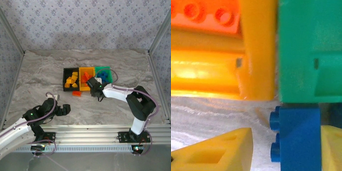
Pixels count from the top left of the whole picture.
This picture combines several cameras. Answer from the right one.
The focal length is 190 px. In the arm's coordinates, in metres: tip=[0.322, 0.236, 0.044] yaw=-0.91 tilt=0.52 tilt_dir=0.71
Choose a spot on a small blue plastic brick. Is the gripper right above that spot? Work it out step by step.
Small blue plastic brick: at (297, 142)
Where the gripper would land: (285, 136)
Error right in the image: about 0.006 m
Error up in the image: about -0.002 m
Image right, in the arm's axes = (cos(yaw), sin(yaw)) = (cos(-0.91), sin(-0.91)) = (0.614, -0.790)
Image up, in the arm's axes = (-sin(yaw), cos(yaw)) = (0.790, 0.614)
Move = error right * image right + error up * image up = 0.006 * (0.614, -0.790) + (-0.002) * (0.790, 0.614) = (0.002, -0.006) m
New position = tip + move = (0.322, 0.236) + (0.002, -0.006) = (0.324, 0.230) m
Length of the move = sqrt(0.002^2 + (-0.006)^2) = 0.006 m
Lined up (within 0.02 m)? 0.006 < 0.02, so yes
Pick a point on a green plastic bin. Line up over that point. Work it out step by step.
Green plastic bin: at (323, 18)
Where the gripper would land: (285, 136)
Error right in the image: about 0.024 m
Error up in the image: about 0.064 m
Image right, in the arm's axes = (cos(yaw), sin(yaw)) = (cos(-0.91), sin(-0.91)) = (0.614, -0.790)
Image up, in the arm's axes = (-sin(yaw), cos(yaw)) = (0.790, 0.614)
Move = error right * image right + error up * image up = 0.024 * (0.614, -0.790) + 0.064 * (0.790, 0.614) = (0.065, 0.020) m
New position = tip + move = (0.322, 0.236) + (0.065, 0.020) = (0.387, 0.256) m
Length of the move = sqrt(0.065^2 + 0.020^2) = 0.068 m
Lined up to begin with (within 0.02 m)? 0.068 >= 0.02, so no
